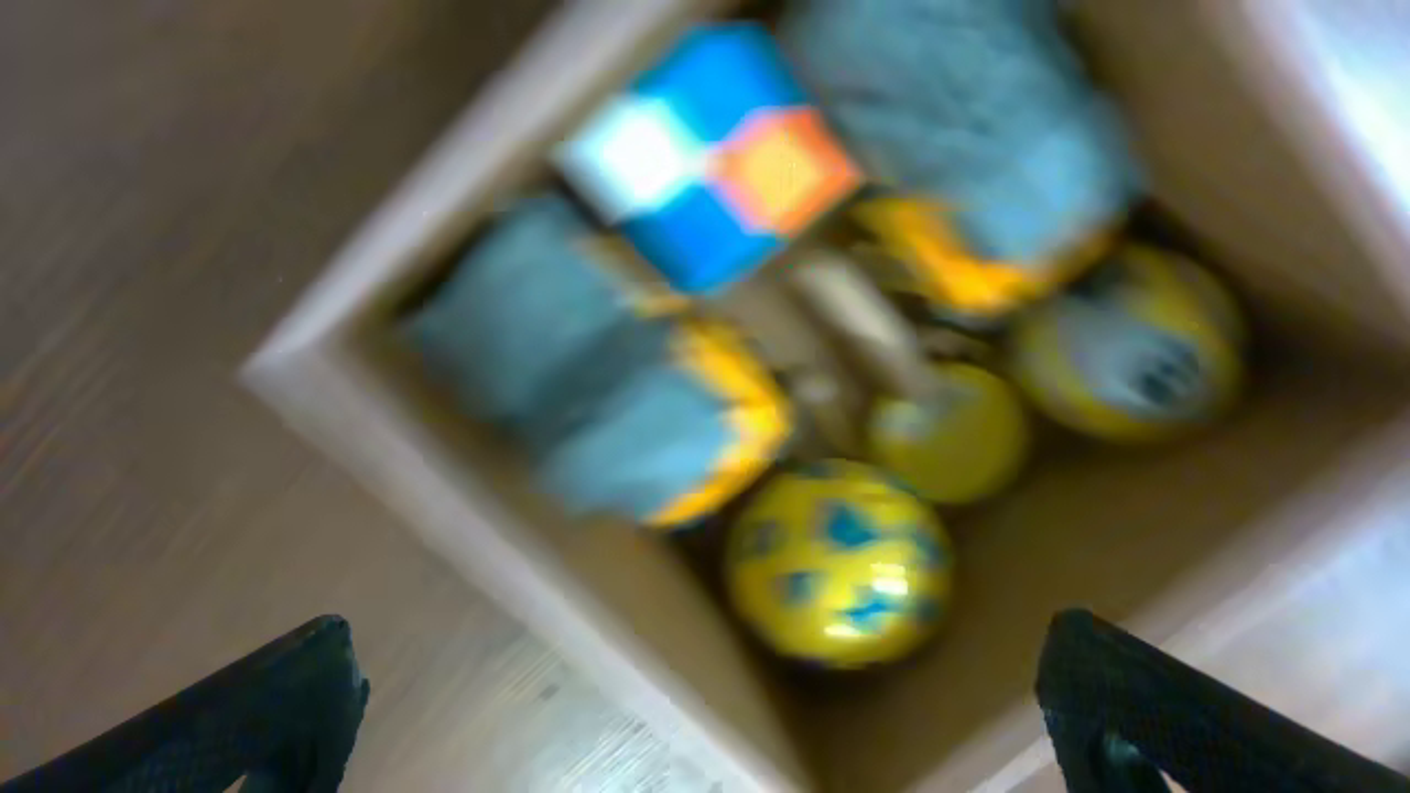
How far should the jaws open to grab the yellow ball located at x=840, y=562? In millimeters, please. It measures about 63mm.
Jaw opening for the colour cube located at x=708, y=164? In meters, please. Best guess: 0.057m.
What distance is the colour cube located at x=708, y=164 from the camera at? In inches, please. That's 7.1in.
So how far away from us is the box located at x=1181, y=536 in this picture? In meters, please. 0.183m or so.
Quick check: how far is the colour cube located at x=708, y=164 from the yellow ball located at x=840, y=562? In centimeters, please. 11.3cm or so.
